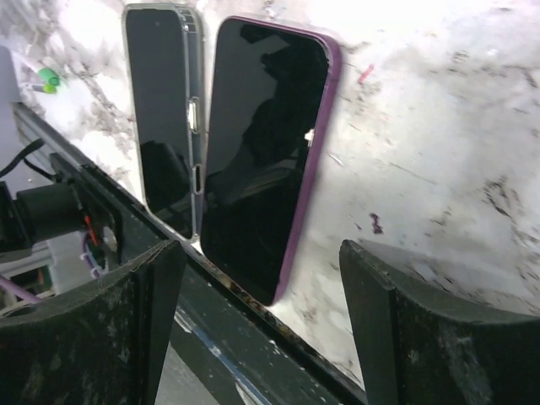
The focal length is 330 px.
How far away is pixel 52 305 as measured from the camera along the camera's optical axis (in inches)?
3.03

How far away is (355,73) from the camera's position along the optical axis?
0.129 m

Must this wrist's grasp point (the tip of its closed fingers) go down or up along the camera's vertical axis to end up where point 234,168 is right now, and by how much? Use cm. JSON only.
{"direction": "up", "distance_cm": 4.0}

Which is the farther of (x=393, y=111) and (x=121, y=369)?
(x=393, y=111)

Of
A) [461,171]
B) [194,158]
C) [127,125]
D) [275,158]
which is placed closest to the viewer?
[461,171]

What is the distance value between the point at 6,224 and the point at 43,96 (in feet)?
0.616

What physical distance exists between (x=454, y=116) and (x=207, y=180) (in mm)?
139

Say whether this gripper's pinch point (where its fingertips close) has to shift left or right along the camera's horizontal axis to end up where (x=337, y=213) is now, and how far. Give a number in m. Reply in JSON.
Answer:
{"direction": "right", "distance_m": 0.036}

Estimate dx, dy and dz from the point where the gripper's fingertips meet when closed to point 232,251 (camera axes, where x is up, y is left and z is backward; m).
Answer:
(-0.010, 0.019, -0.058)

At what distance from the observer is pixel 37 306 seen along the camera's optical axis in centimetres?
7.7

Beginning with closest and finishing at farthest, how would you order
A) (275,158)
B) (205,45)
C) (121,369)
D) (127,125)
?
(121,369), (275,158), (205,45), (127,125)

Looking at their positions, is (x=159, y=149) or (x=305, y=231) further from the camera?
(x=159, y=149)

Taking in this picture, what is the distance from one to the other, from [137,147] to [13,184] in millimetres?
507

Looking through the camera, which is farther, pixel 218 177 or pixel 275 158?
pixel 218 177

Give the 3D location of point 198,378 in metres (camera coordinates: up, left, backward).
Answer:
(-0.169, 0.072, -0.320)

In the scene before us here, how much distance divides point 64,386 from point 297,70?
0.423 feet

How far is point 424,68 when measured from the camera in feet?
0.365

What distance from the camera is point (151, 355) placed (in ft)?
0.362

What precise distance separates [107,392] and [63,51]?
0.363m

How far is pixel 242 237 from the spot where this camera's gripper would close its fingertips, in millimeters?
48

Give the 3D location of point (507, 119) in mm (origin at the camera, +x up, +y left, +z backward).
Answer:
(26, -72, -99)

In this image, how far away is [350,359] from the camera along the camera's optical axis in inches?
6.86

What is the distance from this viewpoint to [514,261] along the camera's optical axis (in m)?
0.109

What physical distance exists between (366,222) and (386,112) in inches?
1.84

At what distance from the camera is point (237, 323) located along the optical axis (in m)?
0.246

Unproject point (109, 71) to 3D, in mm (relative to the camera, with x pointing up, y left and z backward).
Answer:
(112, 137, -274)

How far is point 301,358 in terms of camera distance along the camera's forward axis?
210 millimetres
